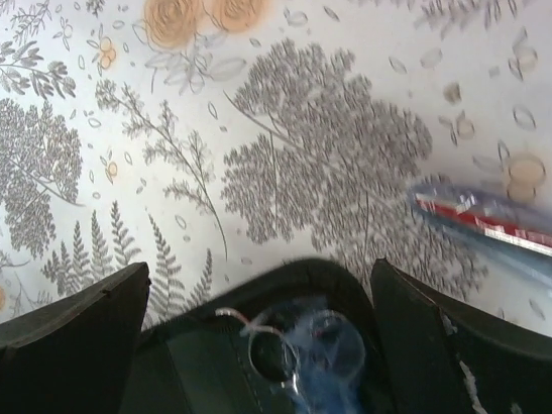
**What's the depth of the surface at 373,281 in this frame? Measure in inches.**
5.9

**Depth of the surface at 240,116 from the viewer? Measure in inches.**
7.4

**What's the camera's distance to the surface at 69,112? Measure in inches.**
9.7

